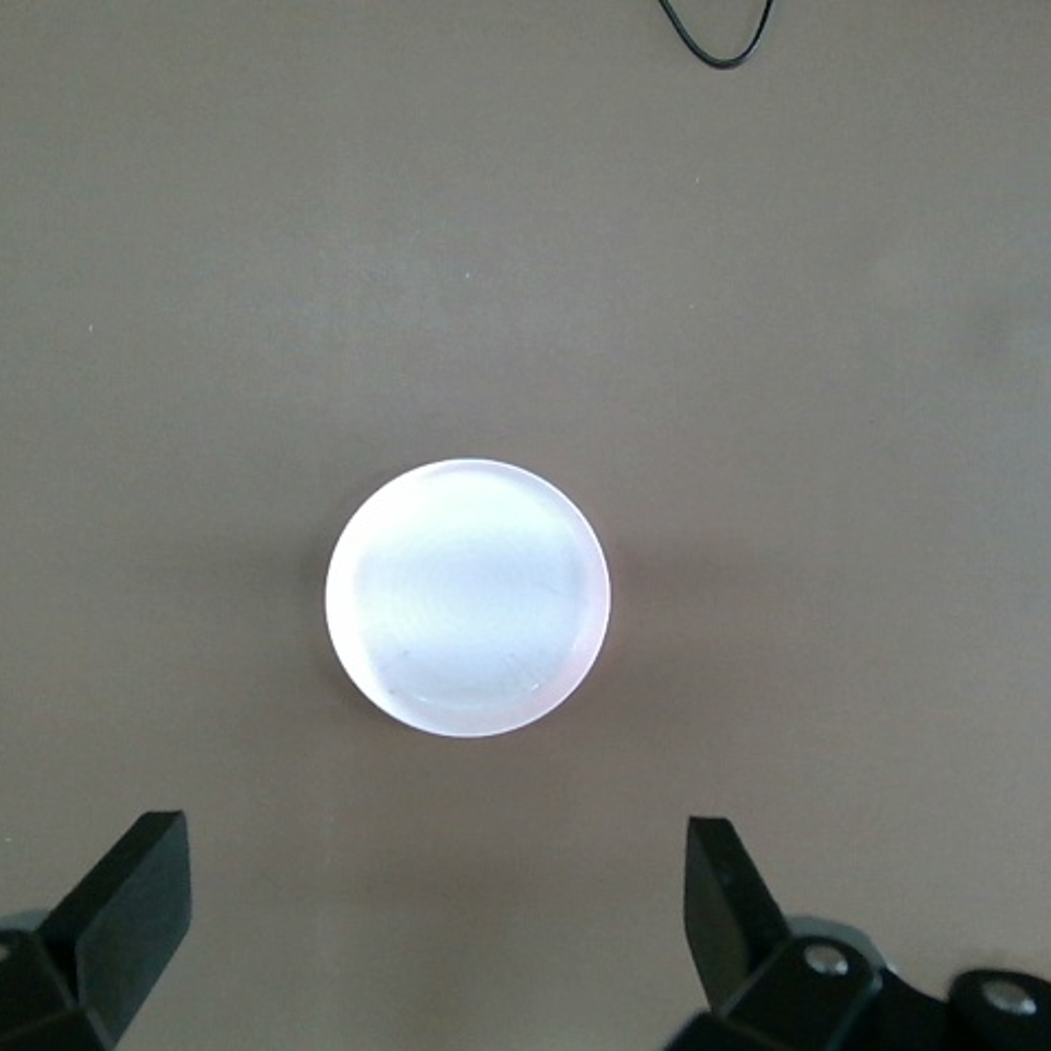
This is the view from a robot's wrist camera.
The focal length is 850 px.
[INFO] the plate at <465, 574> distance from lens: 55.9 centimetres
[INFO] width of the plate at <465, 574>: 18.4 centimetres
